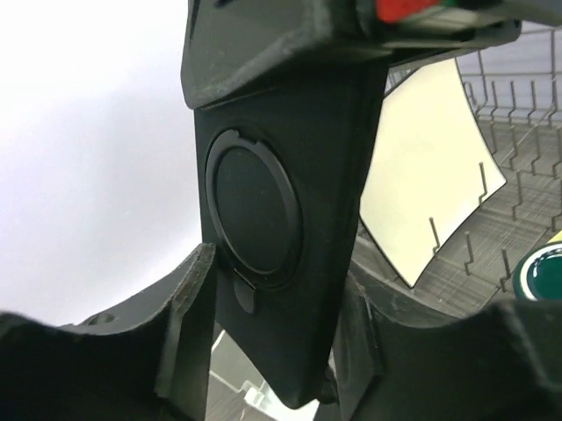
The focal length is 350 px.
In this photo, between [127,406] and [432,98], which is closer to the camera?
[127,406]

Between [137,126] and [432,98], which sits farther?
[137,126]

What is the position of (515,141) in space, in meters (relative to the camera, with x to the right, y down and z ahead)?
(0.397, -0.121, 0.580)

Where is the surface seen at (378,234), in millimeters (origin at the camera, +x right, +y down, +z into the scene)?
(112, 26, 400)

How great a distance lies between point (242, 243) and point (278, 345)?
3.9 centimetres

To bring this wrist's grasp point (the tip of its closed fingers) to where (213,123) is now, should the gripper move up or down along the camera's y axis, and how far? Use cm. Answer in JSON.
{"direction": "up", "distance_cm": 4.9}

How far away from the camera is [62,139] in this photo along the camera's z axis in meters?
0.57

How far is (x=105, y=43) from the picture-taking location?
1.823 ft

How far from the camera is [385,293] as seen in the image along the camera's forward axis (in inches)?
3.65

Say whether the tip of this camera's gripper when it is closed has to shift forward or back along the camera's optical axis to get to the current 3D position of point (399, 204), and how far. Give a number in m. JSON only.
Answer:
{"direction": "forward", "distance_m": 0.258}

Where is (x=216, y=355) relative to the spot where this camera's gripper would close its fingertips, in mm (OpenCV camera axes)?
(-73, 149, 251)

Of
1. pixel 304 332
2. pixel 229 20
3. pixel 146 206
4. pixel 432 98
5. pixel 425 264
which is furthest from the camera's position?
pixel 146 206

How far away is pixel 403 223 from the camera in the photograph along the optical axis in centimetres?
41.4

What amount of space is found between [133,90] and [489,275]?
24.53 inches

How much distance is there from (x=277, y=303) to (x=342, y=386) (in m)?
0.03

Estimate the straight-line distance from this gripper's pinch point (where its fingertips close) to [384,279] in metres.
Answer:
0.40

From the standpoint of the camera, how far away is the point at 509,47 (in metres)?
0.59

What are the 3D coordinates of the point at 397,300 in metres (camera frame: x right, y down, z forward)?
(0.030, 0.023, 0.088)

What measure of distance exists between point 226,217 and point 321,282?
0.05 m

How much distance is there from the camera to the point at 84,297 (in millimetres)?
679

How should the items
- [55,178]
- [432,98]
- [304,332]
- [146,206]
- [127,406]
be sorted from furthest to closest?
1. [146,206]
2. [55,178]
3. [432,98]
4. [304,332]
5. [127,406]

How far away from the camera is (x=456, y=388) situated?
4.6 centimetres

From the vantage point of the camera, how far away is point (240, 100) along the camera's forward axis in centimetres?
10.2

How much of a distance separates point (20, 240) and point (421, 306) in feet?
2.32

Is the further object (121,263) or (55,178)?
(121,263)

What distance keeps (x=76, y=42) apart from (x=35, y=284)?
1.416 ft

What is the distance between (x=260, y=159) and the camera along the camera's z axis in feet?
0.34
